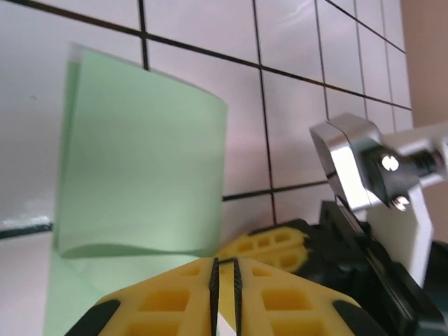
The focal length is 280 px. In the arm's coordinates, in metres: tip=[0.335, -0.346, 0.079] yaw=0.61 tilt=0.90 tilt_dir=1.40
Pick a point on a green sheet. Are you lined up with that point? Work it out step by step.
Green sheet: at (143, 136)
Going straight down, the gripper lands at: (137, 246)
Gap right in the image ≈ 0.000 m
Gap up in the image ≈ 0.060 m
Image right, in the arm's axes = (cos(yaw), sin(yaw)) = (cos(0.61), sin(0.61)) = (0.820, 0.573)
Image up, in the arm's axes = (-sin(yaw), cos(yaw)) = (-0.573, 0.820)
Move = gap right × image right + gap up × image up = 0.000 × (0.820, 0.573) + 0.060 × (-0.573, 0.820) = (-0.034, 0.049) m
Target = tip + move = (0.335, -0.346) + (-0.034, 0.049) = (0.301, -0.297) m
Length of the move = √((-0.034)² + 0.049²) = 0.060 m
Lined up (within 0.02 m)? 0.060 ≥ 0.02, so no
